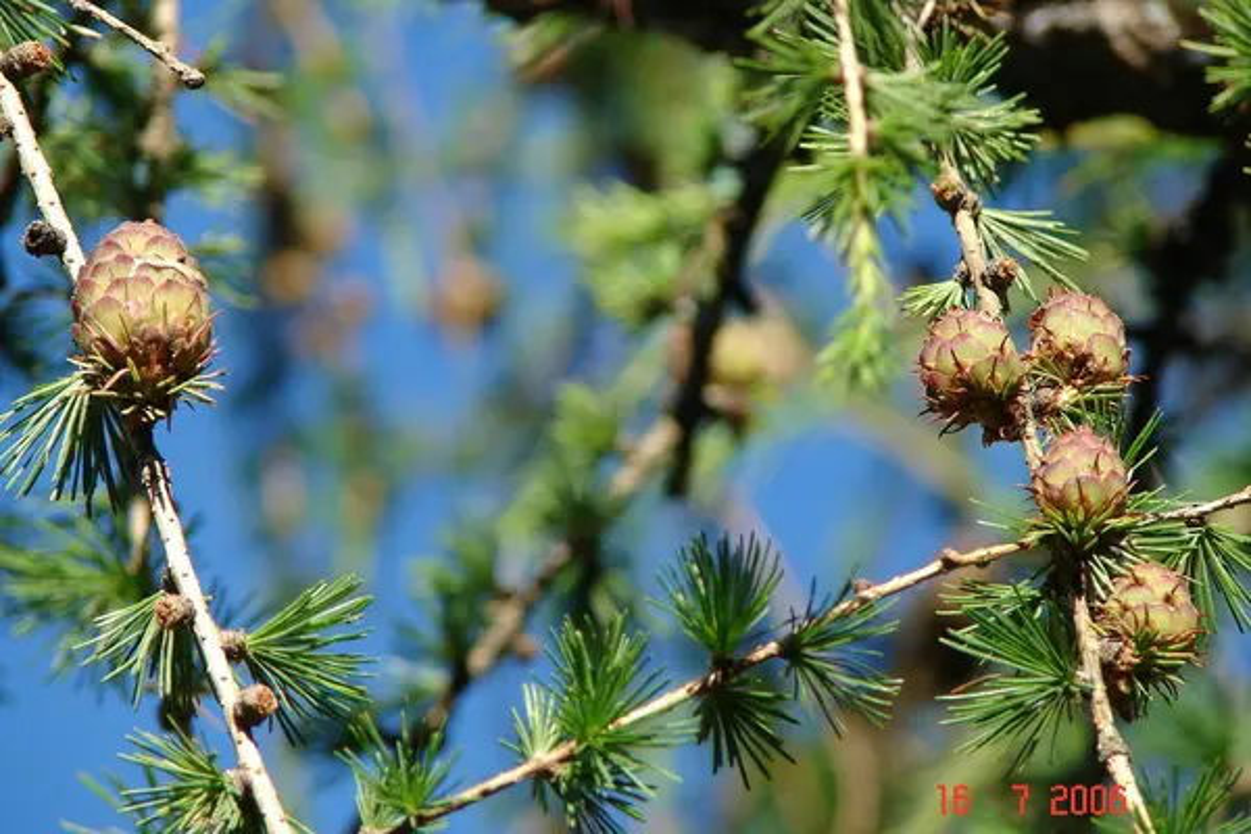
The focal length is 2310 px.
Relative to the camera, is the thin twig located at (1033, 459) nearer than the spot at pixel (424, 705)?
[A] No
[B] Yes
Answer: [B] Yes
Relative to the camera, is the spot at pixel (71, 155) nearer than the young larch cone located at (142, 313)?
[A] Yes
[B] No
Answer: [B] No
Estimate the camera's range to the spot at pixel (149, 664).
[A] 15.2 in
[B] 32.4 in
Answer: [A] 15.2 in
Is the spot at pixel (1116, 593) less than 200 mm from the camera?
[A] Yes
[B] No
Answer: [B] No
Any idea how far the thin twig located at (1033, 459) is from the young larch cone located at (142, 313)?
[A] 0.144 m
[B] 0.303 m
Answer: [A] 0.144 m
